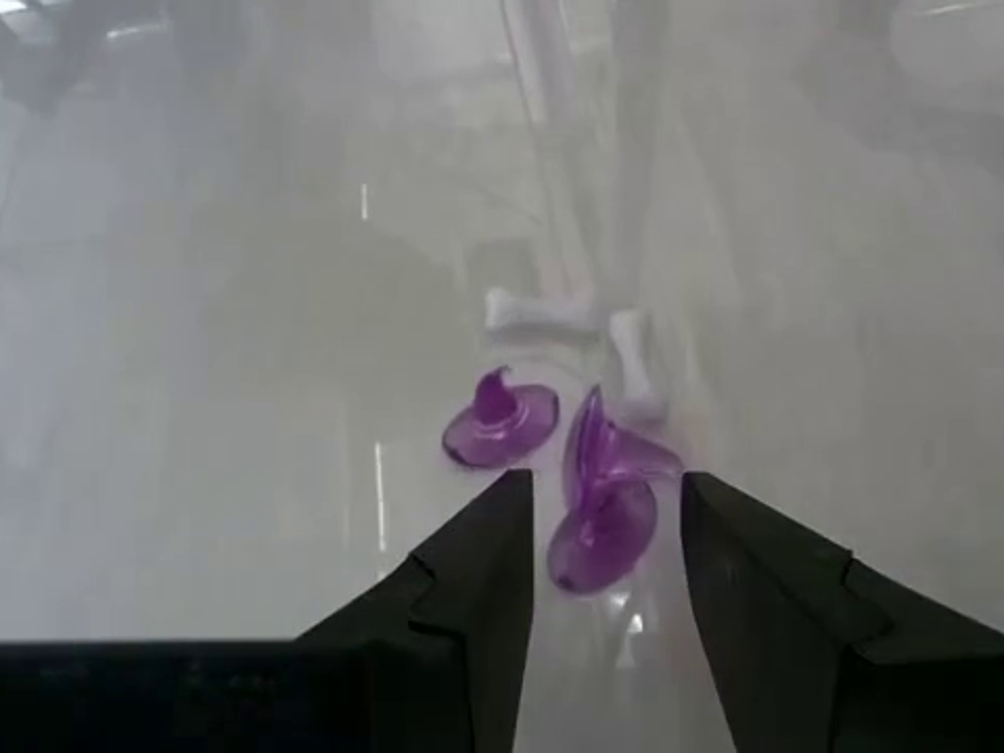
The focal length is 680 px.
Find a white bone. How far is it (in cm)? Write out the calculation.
Location: (567, 314)
Opposite edges: (485, 309), (596, 312)
Size in the image = sqrt((596 - 485)^2 + (312 - 309)^2) = 111 px
Actual size ≈ 2.4 cm
Depth = focal length * actual size / size in the image = 680 * 2.4 / 111 = 14.7 cm
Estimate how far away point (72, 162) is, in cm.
17.7
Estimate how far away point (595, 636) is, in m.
0.12
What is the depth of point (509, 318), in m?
0.15
